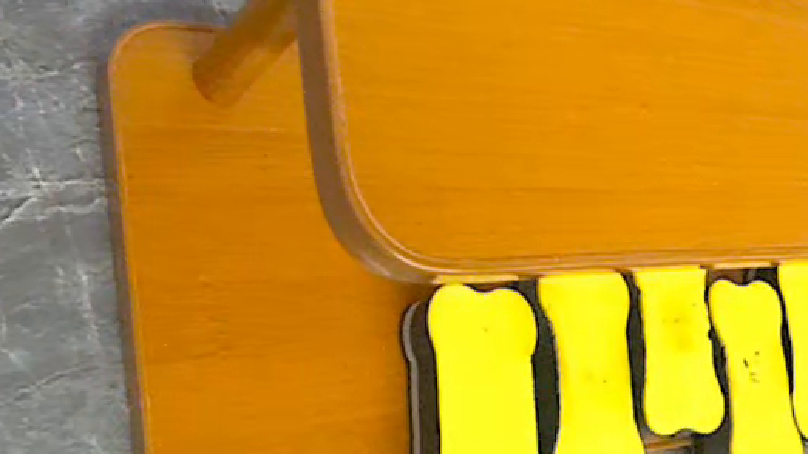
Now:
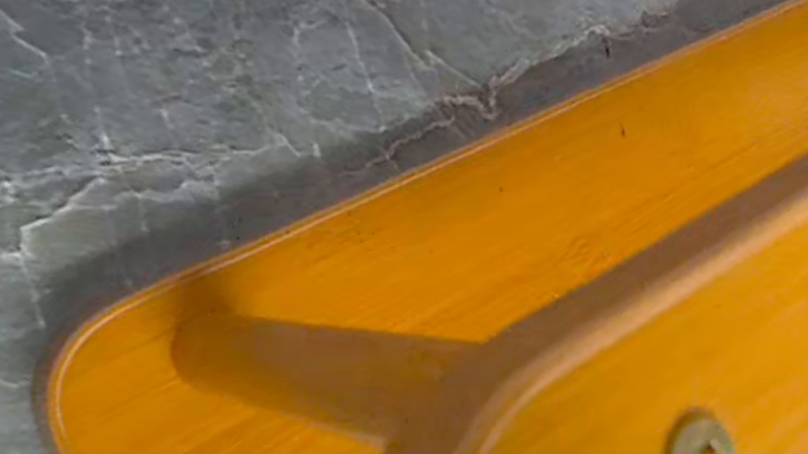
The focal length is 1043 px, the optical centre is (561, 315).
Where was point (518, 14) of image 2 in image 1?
hidden
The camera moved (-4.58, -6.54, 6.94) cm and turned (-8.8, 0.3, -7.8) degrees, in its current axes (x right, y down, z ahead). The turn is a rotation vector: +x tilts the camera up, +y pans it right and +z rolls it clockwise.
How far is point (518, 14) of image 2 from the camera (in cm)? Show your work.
Match in image 1: hidden, so can't triangulate
Estimated depth ≈ 25.2 cm
